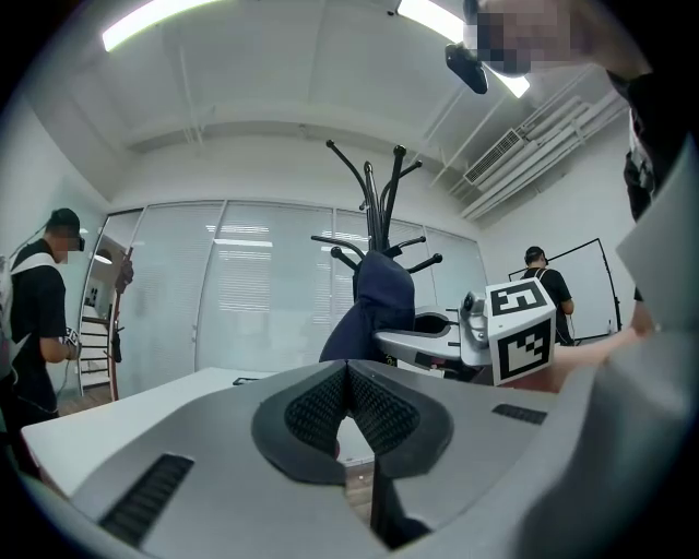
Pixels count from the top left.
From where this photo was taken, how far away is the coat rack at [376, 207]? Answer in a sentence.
From where the picture was taken, the coat rack at [376, 207] is about 14.9 inches away.

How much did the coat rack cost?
Can't tell from the photo.

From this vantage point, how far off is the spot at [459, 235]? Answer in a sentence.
The camera sees the spot at [459, 235] at a depth of 74.2 inches.

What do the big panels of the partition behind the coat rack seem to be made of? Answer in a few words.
Glass, seemingly with blinds.

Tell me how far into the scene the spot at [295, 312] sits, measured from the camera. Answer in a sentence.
Along the camera's viewing axis, the spot at [295, 312] is 46.5 inches out.

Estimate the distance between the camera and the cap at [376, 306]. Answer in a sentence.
In this image, the depth of the cap at [376, 306] is roughly 7.7 inches.

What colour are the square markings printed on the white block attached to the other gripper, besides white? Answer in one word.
Black

